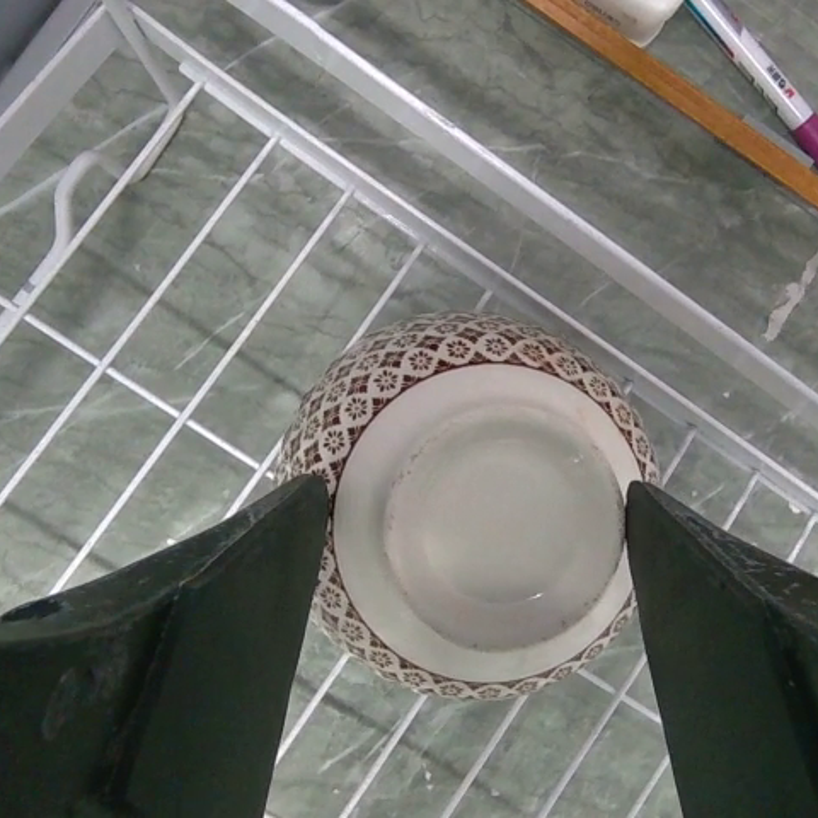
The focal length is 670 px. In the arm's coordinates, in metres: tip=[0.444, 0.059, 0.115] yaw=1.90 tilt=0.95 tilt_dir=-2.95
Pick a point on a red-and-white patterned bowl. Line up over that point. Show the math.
Red-and-white patterned bowl: at (476, 450)
Going straight down, the gripper lands at: (485, 497)
Gap right in the picture ≈ -0.003 m
Gap up in the picture ≈ 0.010 m
Picture right, in the arm's axes = (cos(yaw), sin(yaw)) = (cos(1.90), sin(1.90)) = (-0.323, 0.946)
Picture up, in the arm's axes = (-sin(yaw), cos(yaw)) = (-0.946, -0.323)
Move = gap right * picture right + gap up * picture up = -0.003 * (-0.323, 0.946) + 0.010 * (-0.946, -0.323) = (-0.008, -0.006) m
New position = tip + move = (0.444, 0.059) + (-0.008, -0.006) = (0.436, 0.053) m
Distance to move = sqrt((-0.008)^2 + (-0.006)^2) = 0.010 m
Already lined up (within 0.02 m)? 0.010 < 0.02, so yes
